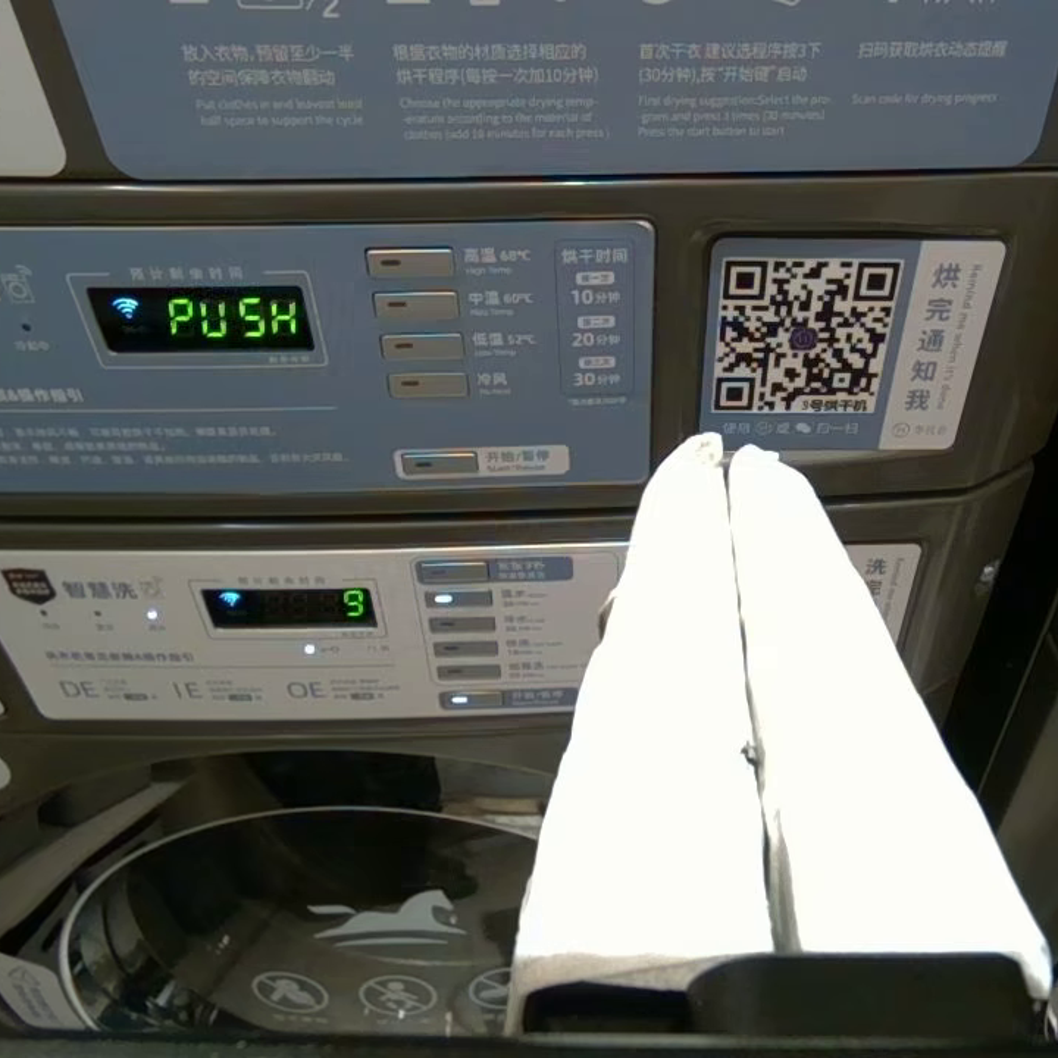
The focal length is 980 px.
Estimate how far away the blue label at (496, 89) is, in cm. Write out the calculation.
Real span ≈ 28.0 cm
Endpoints: (85, 89), (1052, 89)
Apparent span = 1052 - 85 = 967 px
Distance from the camera = focal length · real span / apparent span = 980 · 28.0 / 967 = 28.4 cm
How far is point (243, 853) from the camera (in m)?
0.57
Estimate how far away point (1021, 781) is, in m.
0.56
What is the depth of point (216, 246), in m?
0.30
